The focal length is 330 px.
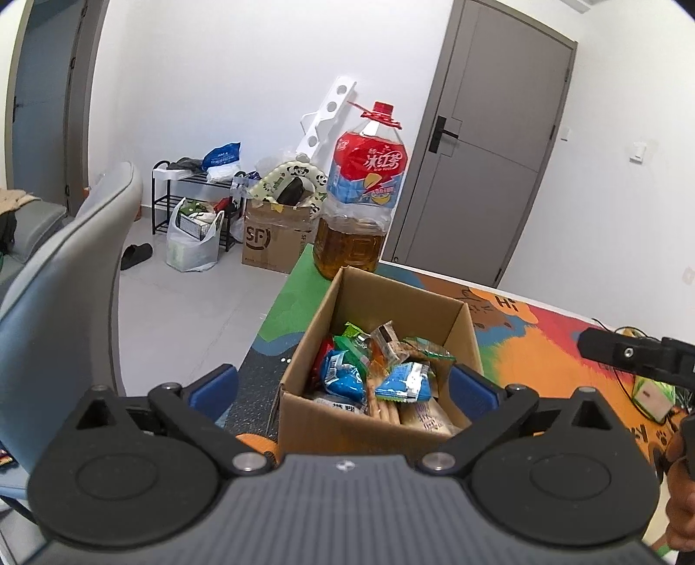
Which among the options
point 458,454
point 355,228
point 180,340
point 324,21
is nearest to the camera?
point 458,454

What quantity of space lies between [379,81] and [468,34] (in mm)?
644

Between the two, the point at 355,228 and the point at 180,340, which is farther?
the point at 180,340

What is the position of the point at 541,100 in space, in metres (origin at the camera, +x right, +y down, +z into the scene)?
(1.236, -1.190, 1.480)

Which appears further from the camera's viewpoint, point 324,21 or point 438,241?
point 438,241

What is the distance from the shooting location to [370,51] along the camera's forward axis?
148.6 cm

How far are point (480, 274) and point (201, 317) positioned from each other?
1796mm

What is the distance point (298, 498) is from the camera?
48 millimetres

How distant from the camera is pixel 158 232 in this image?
1996mm

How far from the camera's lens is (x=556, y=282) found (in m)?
1.457

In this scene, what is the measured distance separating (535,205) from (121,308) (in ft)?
8.101

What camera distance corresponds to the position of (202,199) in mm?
2009

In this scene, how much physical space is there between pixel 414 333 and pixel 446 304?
54mm

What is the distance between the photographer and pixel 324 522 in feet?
0.141

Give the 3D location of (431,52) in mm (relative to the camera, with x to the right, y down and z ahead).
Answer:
(508, -1380, 1450)

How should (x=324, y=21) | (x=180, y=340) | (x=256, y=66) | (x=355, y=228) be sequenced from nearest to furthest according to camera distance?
(x=355, y=228)
(x=180, y=340)
(x=324, y=21)
(x=256, y=66)

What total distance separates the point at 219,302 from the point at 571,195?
1.971 m

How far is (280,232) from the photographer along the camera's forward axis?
5.738 ft

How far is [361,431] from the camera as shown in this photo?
0.197 meters

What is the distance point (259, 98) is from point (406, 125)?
35.59 inches

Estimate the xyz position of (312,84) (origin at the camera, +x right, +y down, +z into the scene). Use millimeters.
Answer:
(-187, -1204, 1616)

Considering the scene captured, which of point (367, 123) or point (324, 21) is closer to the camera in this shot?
point (367, 123)

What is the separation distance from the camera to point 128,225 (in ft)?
1.109
